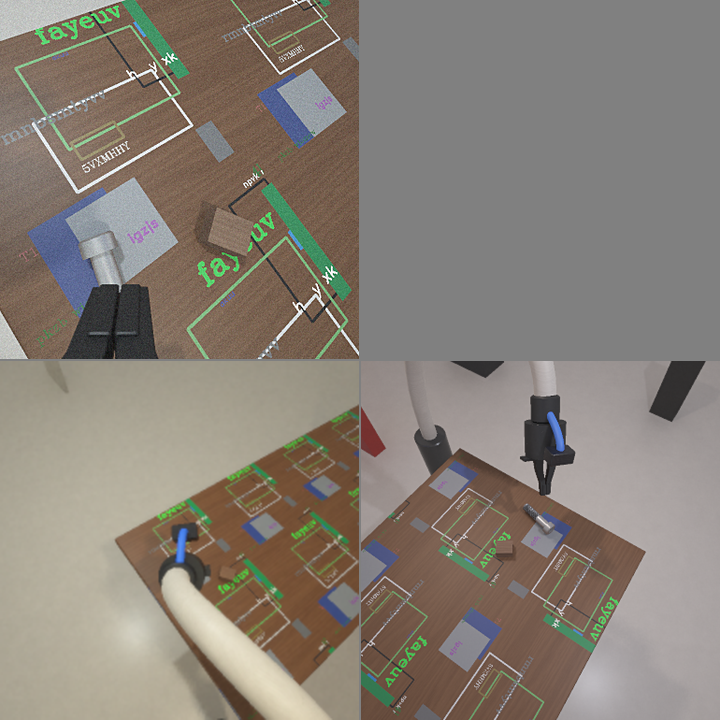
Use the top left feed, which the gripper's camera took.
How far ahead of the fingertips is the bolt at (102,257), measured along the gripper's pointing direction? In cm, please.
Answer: Around 9.7 cm to go.
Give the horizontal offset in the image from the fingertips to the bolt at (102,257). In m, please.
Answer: Should be 0.025 m to the left.
